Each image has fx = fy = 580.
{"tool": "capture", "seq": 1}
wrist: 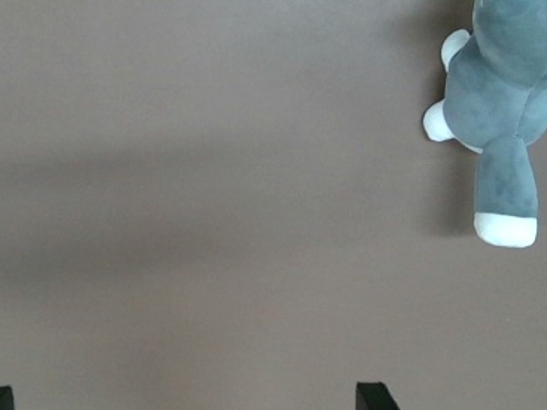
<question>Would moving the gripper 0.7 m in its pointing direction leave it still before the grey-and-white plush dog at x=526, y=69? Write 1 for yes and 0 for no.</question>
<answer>0</answer>
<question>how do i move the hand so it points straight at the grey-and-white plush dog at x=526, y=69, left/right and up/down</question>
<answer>0.262 m to the right, 0.116 m up</answer>
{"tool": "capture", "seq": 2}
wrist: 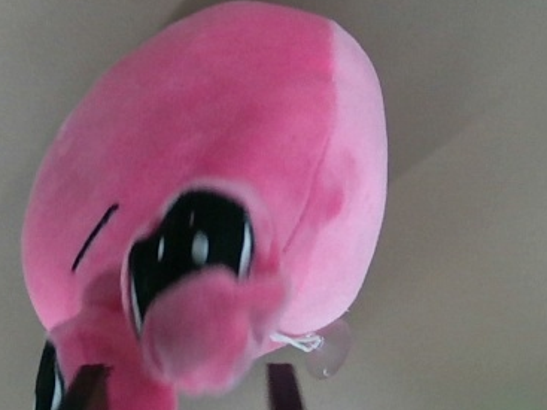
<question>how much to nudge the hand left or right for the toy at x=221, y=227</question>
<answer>0.010 m to the right</answer>
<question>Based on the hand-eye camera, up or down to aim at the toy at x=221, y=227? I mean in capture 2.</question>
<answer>Up</answer>
